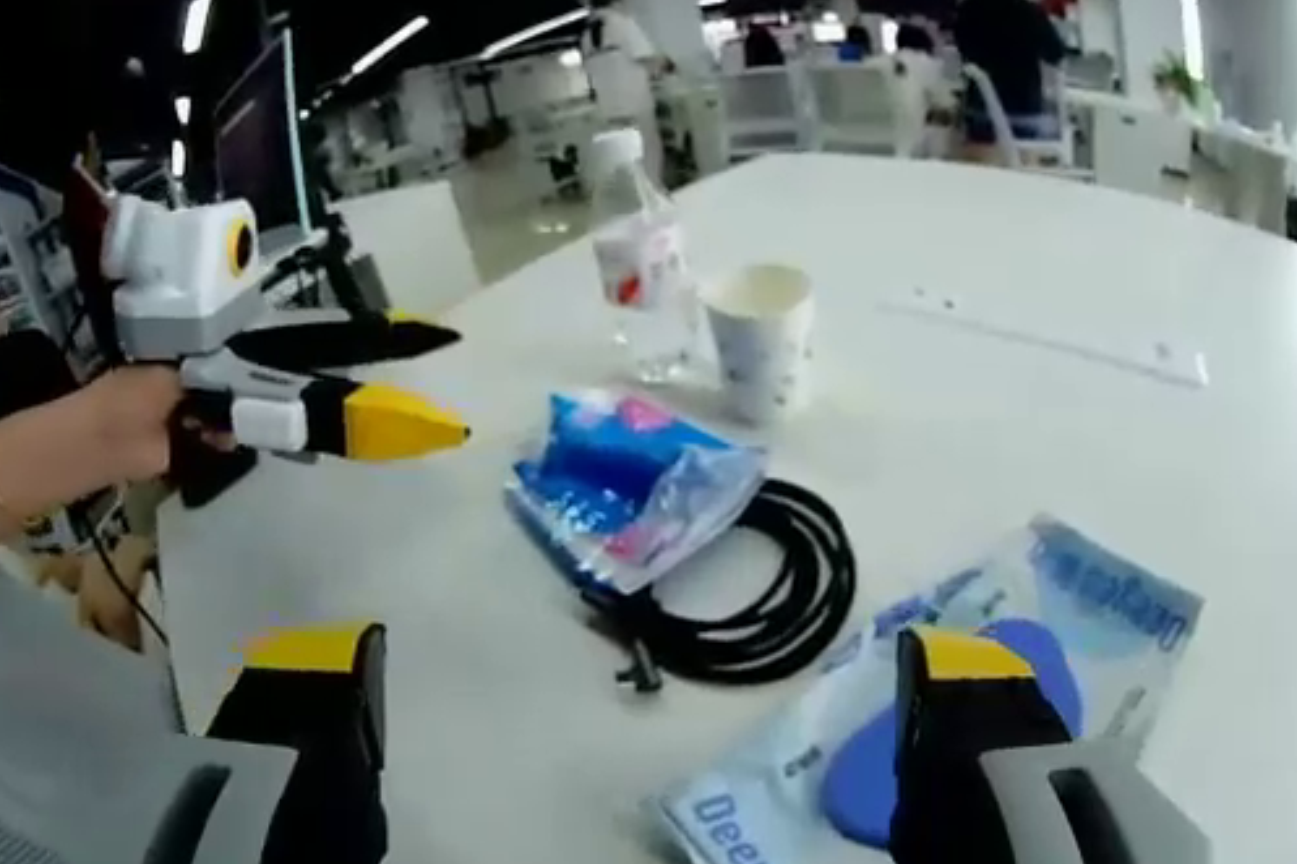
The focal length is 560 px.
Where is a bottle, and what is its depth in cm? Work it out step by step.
Location: (648, 288)
Edge pixels: (600, 265), (681, 246)
Size in the image = √((681 - 600)² + (265 - 246)²) = 83 px
Actual size ≈ 5.4 cm
Distance from the camera = focal length · actual size / size in the image = 560 · 5.4 / 83 = 36.4 cm
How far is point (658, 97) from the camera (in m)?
3.308
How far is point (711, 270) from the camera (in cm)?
55.8
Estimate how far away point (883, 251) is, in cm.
51.4
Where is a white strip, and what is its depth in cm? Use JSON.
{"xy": [416, 27], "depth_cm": 444.3}
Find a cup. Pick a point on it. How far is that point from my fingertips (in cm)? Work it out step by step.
Where the fingertips would meet: pixel (672, 615), depth ≈ 12.8 cm
Cup: pixel (745, 322), depth ≈ 28.7 cm
Forward = object depth - fingertip depth = 28.7 - 12.8 = 15.9 cm
Right of the fingertips ≈ 5.1 cm
Down from the fingertips ≈ -9.1 cm
Straight-line distance = √(forward² + right² + down²) = √(15.9² + 5.1² + (-9.1)²) = 19.0 cm
